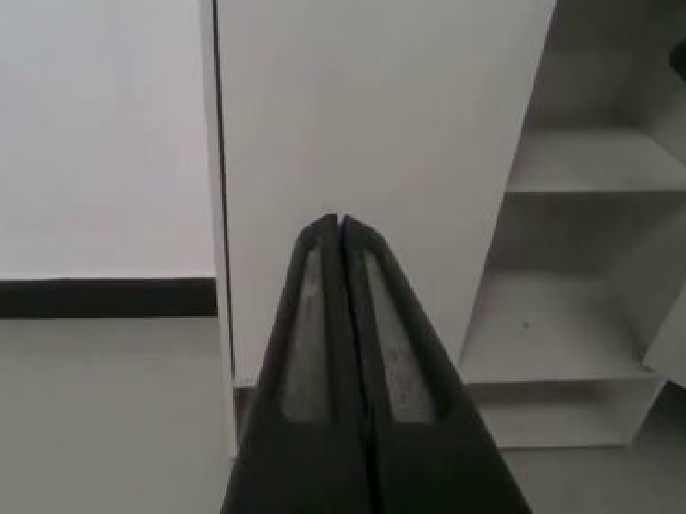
At what distance from the camera does the surface at (91,196) appear?
Answer: The camera is 67.7 cm from the surface at (91,196).
In this picture, how far from the camera is the surface at (490,156)?
Answer: It's 45.9 cm away.
What distance is the surface at (551,270) from the camera at?
Answer: Roughly 75.8 cm.
Find the depth of the surface at (171,283).
Answer: It's about 74.7 cm away.
